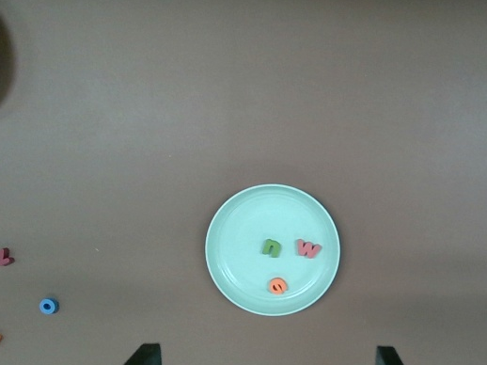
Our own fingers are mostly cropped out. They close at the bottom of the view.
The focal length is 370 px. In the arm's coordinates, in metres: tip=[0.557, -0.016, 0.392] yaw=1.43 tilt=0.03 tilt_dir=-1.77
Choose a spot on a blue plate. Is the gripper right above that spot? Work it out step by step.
Blue plate: at (277, 213)
Spot straight below the gripper: (293, 231)
Gap right in the image ≈ -0.023 m
Gap up in the image ≈ 0.028 m
Image right, in the arm's axes = (cos(yaw), sin(yaw)) = (cos(1.43), sin(1.43)) = (0.140, 0.990)
Image up, in the arm's axes = (-sin(yaw), cos(yaw)) = (-0.990, 0.140)
Move = gap right × image right + gap up × image up = -0.023 × (0.140, 0.990) + 0.028 × (-0.990, 0.140) = (-0.031, -0.019) m
Goal = tip + move = (0.557, -0.016) + (-0.031, -0.019) = (0.526, -0.035) m
Distance to move = √((-0.031)² + (-0.019)²) = 0.036 m
Lined up (within 0.02 m)? 0.036 ≥ 0.02, so no
